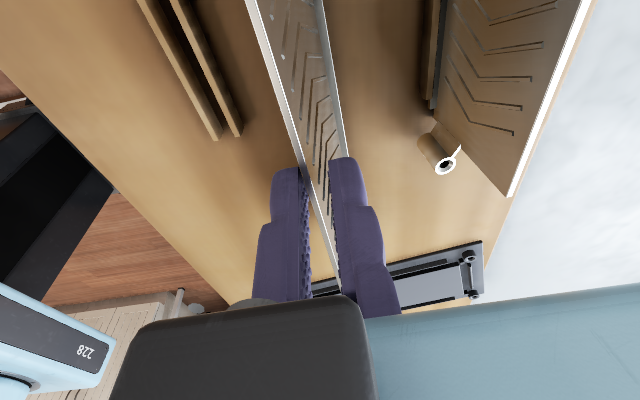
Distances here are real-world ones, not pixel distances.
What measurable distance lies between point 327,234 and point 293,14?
0.294ft

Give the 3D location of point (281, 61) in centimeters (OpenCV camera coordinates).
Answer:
(-1.1, -4.1, 8.6)

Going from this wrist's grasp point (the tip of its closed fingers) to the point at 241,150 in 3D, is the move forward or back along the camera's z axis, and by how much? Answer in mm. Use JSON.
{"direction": "forward", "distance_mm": 67}

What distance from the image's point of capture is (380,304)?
0.069 meters

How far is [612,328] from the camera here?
1.81 inches

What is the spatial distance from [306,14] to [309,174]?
64 mm

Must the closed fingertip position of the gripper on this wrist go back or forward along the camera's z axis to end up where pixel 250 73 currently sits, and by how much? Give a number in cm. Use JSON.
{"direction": "forward", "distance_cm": 3.2}

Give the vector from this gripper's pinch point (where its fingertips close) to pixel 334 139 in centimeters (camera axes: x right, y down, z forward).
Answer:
(1.4, -2.6, 4.5)

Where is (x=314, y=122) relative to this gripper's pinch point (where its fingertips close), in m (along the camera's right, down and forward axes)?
(0.004, -0.024, 0.003)

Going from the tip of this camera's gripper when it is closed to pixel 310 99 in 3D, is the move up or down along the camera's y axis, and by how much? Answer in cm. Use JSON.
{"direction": "up", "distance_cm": 3.1}

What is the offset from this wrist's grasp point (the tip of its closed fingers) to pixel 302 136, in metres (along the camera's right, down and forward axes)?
(0.000, -0.015, -0.015)

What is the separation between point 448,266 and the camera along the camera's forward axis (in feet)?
0.933

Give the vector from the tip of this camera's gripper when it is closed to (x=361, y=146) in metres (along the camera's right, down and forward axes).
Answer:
(0.033, -0.026, 0.068)

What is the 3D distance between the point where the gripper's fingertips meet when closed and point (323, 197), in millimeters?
16

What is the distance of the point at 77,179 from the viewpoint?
834 mm

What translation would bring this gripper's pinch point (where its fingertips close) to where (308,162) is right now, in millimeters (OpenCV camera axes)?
(2, -6, -8)

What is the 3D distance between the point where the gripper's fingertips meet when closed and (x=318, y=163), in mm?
12

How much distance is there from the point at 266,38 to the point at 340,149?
10.9 cm

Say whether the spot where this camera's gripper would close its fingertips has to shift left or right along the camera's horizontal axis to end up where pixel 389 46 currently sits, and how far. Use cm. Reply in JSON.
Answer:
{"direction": "right", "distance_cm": 4.0}

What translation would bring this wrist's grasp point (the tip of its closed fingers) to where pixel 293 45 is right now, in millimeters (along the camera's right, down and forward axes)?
(-3, -44, -21)
